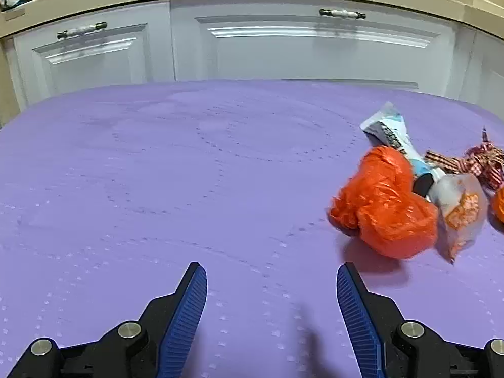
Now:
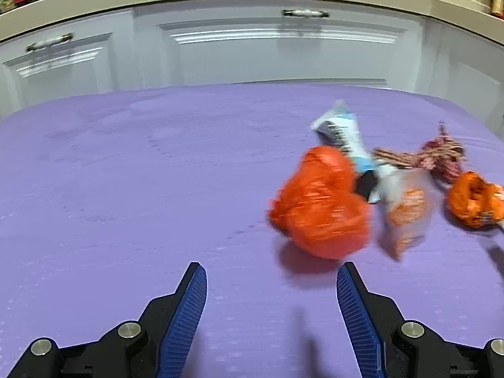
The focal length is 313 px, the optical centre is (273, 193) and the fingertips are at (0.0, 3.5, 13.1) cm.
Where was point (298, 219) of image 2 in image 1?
[369, 218]
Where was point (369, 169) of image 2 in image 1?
[425, 172]
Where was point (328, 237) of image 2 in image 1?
[401, 237]
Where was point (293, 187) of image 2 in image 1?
[359, 186]
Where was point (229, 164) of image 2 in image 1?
[283, 160]
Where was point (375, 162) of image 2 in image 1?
[428, 165]
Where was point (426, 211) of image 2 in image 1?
[479, 215]
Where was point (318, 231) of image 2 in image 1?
[392, 230]
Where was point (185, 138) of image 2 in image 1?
[234, 132]
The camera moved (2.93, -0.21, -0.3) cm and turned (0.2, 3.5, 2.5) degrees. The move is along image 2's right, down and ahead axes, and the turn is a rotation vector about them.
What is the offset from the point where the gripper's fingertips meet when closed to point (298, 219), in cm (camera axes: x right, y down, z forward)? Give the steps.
In image 1: (369, 218)
Lens distortion: too large to triangulate
Depth by eye ~ 16.9 cm
Right of the camera = (x - centre x) * depth / focal length = (298 - 273) * 16.9 / 313 = 1.3 cm
Down from the camera = (y - centre y) * depth / focal length = (219 - 193) * 16.9 / 313 = 1.4 cm
From the fingertips = (right, down, depth) - fingertips = (1.3, 1.4, 16.9) - (0.0, 3.5, 13.1) = (1.3, -2.1, 3.8) cm
If I closed now, would that point be between the fingertips? no
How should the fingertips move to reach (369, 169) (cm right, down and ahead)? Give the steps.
In image 1: (425, 172)
Lens distortion: too large to triangulate
Depth by eye ~ 22.2 cm
Right of the camera ~ 7.0 cm
Down from the camera ~ -1.8 cm
From the fingertips = (right, down, depth) - fingertips = (7.0, -1.8, 22.2) - (0.0, 3.5, 13.1) = (7.0, -5.3, 9.1) cm
If I closed now, would that point be between the fingertips? no
